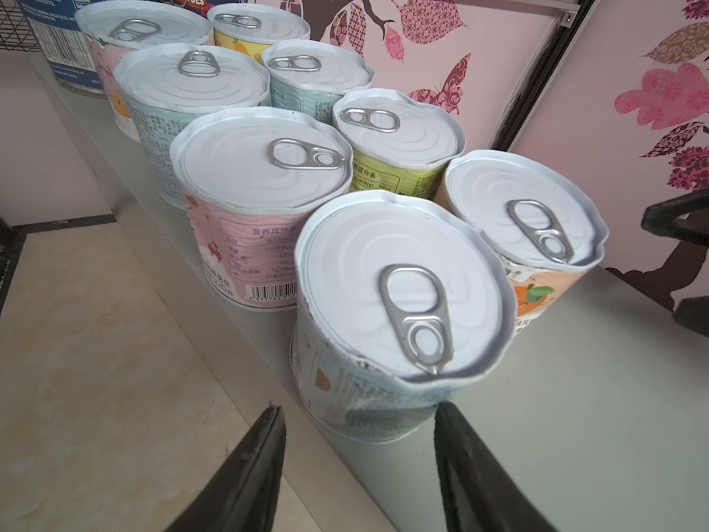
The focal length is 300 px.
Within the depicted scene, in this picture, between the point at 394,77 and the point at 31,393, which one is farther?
the point at 394,77

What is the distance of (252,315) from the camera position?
0.148 m

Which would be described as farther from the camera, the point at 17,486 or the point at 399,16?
the point at 399,16

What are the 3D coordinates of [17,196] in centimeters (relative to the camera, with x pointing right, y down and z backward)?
(-60.1, -11.6, -52.8)

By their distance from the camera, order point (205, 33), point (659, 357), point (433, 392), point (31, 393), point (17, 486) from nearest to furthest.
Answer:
point (433, 392), point (659, 357), point (205, 33), point (17, 486), point (31, 393)

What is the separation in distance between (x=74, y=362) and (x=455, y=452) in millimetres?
568

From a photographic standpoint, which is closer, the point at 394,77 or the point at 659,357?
the point at 659,357

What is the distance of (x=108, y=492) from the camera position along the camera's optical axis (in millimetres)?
365

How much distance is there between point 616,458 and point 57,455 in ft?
1.822

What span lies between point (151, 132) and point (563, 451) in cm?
23.5

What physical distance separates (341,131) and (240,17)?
160mm

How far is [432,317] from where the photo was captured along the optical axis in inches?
3.60

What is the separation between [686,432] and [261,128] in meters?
0.246

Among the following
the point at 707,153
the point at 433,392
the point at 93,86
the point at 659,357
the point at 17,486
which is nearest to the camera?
the point at 433,392

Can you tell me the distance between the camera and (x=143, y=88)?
0.462 ft

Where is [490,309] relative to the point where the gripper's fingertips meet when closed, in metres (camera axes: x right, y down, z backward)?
(0.045, -0.034, -0.001)

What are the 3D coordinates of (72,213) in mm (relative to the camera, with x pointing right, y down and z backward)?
(-556, -97, -586)

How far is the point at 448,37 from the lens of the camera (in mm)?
631

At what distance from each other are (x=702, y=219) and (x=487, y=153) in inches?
6.11

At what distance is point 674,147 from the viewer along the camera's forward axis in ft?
1.888

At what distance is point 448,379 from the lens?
0.080 metres

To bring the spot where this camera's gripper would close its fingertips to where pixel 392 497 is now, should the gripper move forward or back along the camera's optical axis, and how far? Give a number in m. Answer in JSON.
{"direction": "forward", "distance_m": 0.017}

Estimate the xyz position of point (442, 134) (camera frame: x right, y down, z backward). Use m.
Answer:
(0.050, -0.070, -0.165)

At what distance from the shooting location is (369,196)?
11.8 centimetres

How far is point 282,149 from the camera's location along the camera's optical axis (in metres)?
0.130

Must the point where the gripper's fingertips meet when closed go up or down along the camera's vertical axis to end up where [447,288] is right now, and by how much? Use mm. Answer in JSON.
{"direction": "up", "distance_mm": 40}

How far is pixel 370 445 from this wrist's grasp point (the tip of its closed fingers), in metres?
0.033
